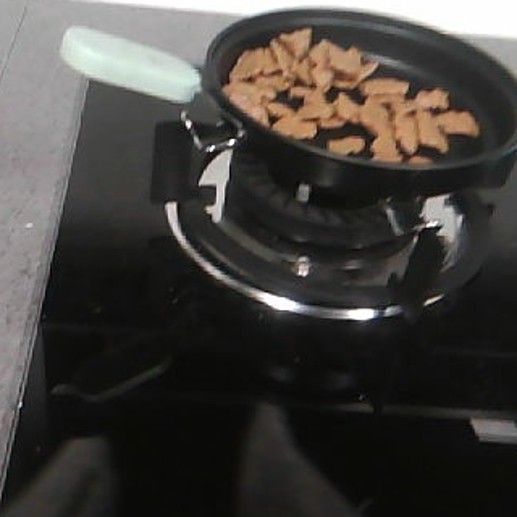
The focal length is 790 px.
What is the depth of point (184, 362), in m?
0.37
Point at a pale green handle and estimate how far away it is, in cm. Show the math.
Location: (120, 62)
Opposite edges: (61, 43), (198, 87)
Size in pixels = √((198 - 61)² + (87 - 43)²) = 144 px
Physical size ≈ 6.3 cm
Depth = focal length × physical size / size in pixels = 790 × 6.3 / 144 = 34.6 cm
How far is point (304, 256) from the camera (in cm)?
40.9
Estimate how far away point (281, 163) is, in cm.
36.8
